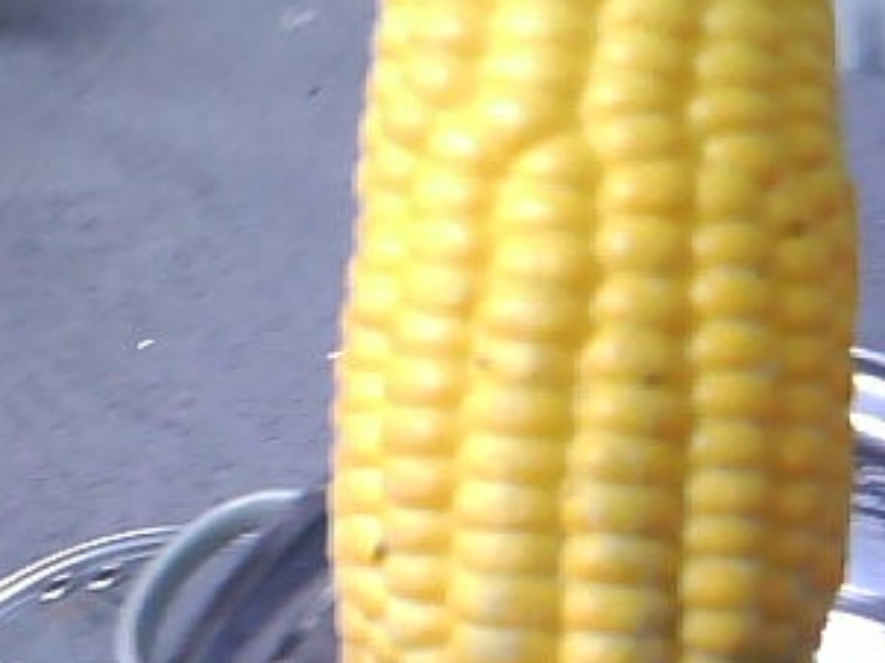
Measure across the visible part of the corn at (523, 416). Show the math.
Actual size ≈ 3.8 cm
Opposite edges: (336, 413), (846, 422)
Size in pixels = √((846 − 336)² + (422 − 413)²) = 510 px
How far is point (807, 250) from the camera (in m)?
0.10
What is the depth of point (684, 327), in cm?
9.7
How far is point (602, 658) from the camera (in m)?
0.10
